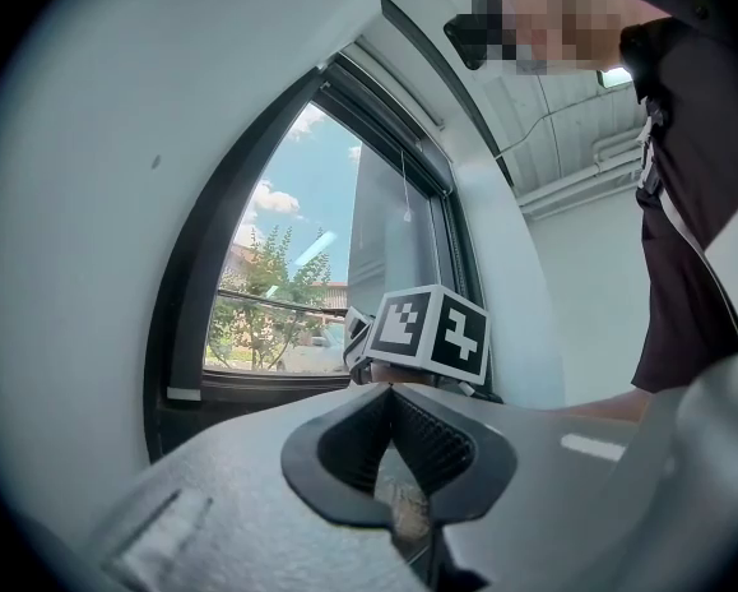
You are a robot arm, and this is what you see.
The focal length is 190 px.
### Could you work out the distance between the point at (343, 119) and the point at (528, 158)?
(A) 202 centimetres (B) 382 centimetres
A

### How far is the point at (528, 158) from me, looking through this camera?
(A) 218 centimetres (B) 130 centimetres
B

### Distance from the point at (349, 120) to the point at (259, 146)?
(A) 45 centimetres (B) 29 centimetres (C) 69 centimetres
A

